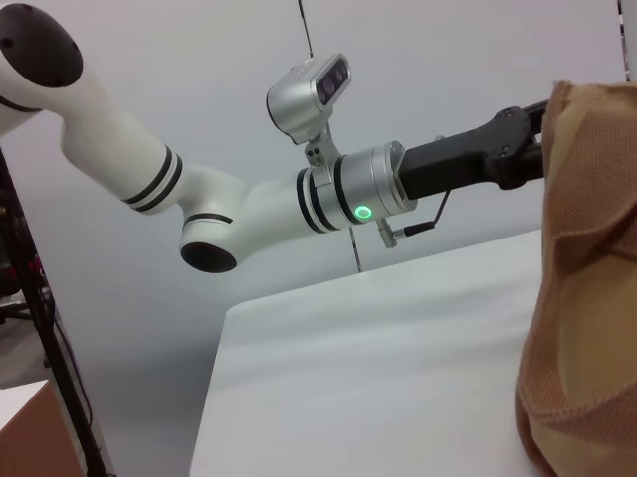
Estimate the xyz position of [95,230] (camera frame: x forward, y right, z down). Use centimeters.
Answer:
(80.6, -30.6, -1.3)

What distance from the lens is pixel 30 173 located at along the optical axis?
0.783 meters

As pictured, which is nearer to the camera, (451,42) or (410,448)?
(410,448)

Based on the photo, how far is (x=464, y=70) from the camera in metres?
0.799

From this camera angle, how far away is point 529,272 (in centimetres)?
69.0

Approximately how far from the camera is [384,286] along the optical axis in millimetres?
756

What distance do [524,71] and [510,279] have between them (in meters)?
0.300

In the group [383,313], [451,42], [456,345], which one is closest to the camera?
[456,345]

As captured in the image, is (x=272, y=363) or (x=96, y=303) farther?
(x=96, y=303)

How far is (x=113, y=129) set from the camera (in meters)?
0.504

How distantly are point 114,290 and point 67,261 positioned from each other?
0.072m

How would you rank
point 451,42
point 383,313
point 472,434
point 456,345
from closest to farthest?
1. point 472,434
2. point 456,345
3. point 383,313
4. point 451,42

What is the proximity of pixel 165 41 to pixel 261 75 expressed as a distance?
0.411ft

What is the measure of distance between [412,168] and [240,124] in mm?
357

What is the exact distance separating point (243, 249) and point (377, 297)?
208 millimetres

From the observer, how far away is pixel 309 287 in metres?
0.823

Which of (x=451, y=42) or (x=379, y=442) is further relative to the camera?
(x=451, y=42)

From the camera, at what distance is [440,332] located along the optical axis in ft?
1.931

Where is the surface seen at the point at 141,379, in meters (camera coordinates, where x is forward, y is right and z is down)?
(0.857, -0.259, 0.197)

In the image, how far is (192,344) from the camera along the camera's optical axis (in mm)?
851

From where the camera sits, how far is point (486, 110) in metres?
0.812

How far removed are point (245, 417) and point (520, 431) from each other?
22.8 cm

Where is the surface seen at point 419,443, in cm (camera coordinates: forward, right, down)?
(42.5, 6.6, 14.3)
